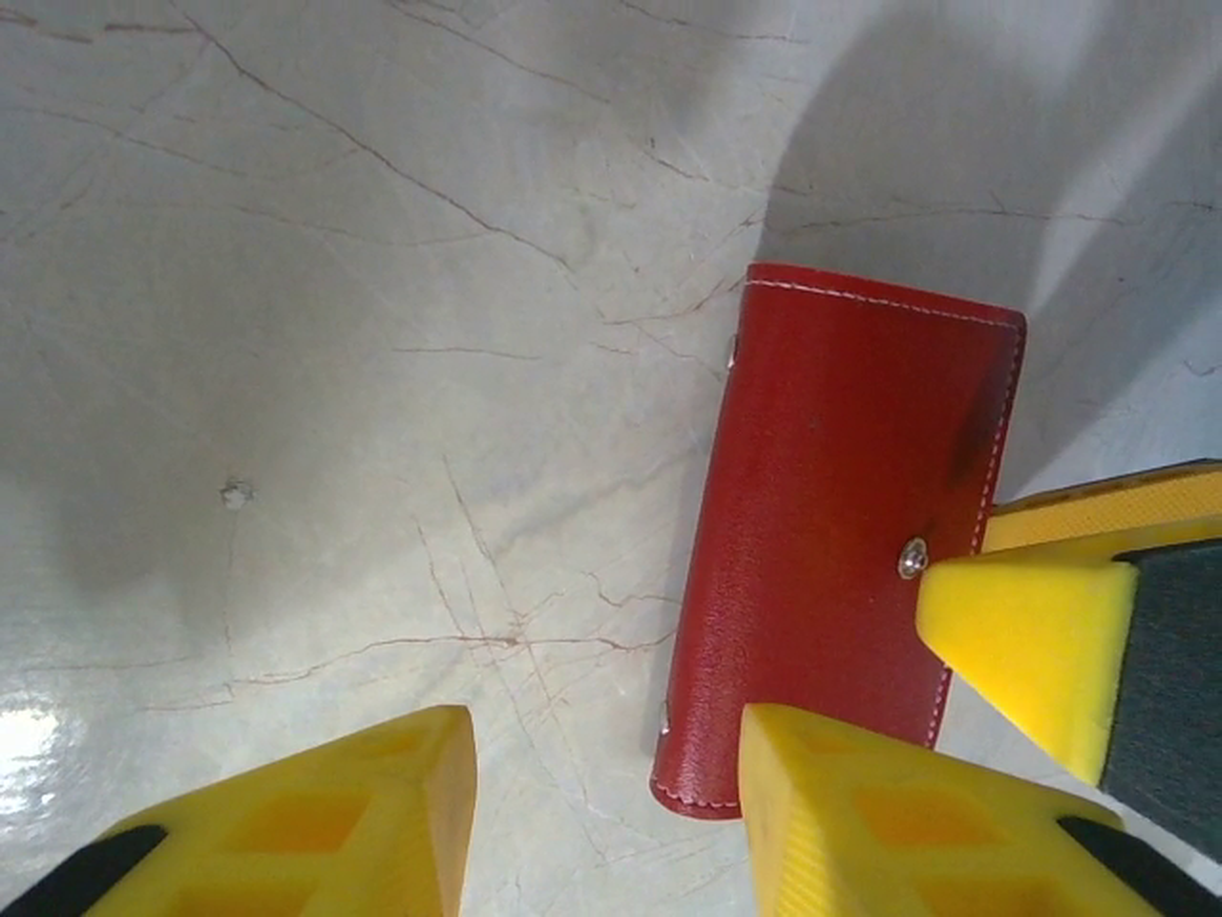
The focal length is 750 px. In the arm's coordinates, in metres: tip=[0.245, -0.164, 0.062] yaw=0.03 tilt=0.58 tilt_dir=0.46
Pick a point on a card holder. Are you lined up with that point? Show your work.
Card holder: pixel (841, 516)
Where the gripper would land: (469, 612)
Offset right in the image ≈ 0.067 m
Offset up in the image ≈ 0.012 m
Image right, in the arm's axes = (cos(yaw), sin(yaw)) = (cos(0.03), sin(0.03)) = (1.000, 0.030)
Image up, in the arm's axes = (-sin(yaw), cos(yaw)) = (-0.030, 1.000)
Move = offset right × image right + offset up × image up = 0.067 × (1.000, 0.030) + 0.012 × (-0.030, 1.000) = (0.067, 0.014) m
Goal = tip + move = (0.245, -0.164) + (0.067, 0.014) = (0.312, -0.150) m
Distance to move = √(0.067² + 0.014²) = 0.068 m
Lined up (within 0.02 m)? 0.068 ≥ 0.02, so no
